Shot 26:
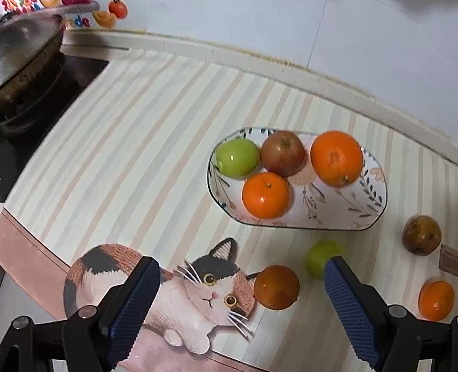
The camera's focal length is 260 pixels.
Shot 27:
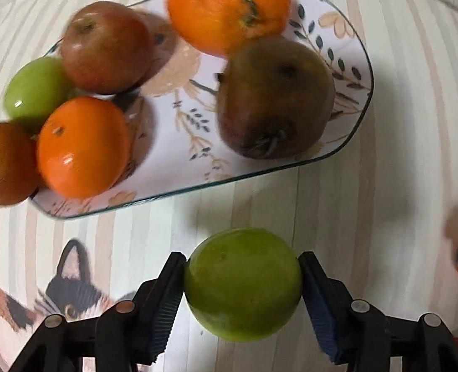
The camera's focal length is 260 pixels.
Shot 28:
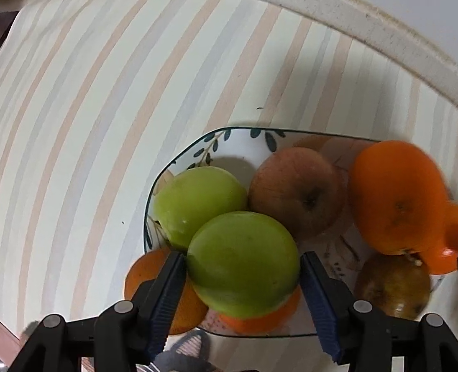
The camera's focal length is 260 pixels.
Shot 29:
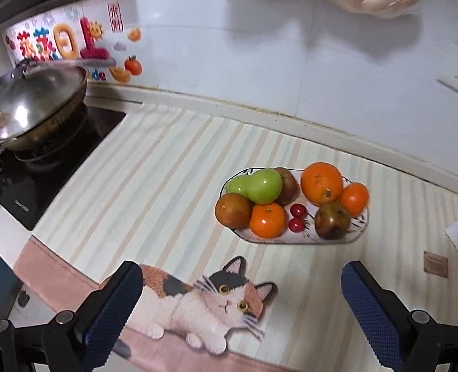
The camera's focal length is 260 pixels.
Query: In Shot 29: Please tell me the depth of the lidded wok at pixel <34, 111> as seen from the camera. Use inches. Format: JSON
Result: {"value_in": 16.8}
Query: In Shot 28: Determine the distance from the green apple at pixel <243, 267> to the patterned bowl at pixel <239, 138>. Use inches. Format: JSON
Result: {"value_in": 4.4}
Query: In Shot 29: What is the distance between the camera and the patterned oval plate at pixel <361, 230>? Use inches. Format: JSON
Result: {"value_in": 17.2}
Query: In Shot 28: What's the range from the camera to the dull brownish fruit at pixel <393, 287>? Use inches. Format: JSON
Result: {"value_in": 5.4}
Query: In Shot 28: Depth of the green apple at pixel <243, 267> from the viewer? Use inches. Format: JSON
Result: {"value_in": 3.7}
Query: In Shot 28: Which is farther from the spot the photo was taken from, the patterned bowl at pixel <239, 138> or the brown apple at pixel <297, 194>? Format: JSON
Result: {"value": "patterned bowl"}
